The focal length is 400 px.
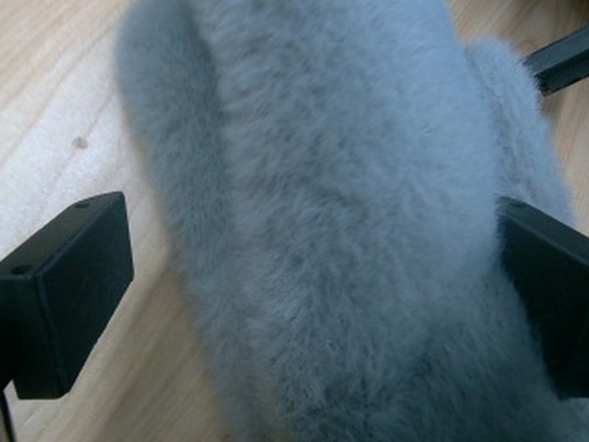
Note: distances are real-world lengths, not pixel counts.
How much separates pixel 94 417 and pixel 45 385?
0.139ft

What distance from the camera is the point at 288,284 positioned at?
8.4cm

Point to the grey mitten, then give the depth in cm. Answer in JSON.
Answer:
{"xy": [334, 210], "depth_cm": 8.3}

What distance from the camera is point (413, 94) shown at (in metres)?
0.087

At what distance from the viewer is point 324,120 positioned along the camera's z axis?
0.083 m

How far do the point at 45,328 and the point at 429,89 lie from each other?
89 millimetres

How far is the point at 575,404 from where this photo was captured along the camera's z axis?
0.265ft

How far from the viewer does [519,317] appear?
0.279 ft

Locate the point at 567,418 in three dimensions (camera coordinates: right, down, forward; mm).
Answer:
(52, 38, 81)

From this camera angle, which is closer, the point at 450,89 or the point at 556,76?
the point at 450,89

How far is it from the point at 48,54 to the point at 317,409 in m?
0.137

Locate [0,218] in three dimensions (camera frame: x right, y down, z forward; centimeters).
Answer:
(-8.5, -0.1, 10.9)

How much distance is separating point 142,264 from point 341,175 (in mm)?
68

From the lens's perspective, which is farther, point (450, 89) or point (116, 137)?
point (116, 137)

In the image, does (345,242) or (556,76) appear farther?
(556,76)

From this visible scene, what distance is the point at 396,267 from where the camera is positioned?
8.3 centimetres

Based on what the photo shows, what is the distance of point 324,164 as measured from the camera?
8.3 centimetres

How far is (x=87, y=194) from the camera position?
118 millimetres
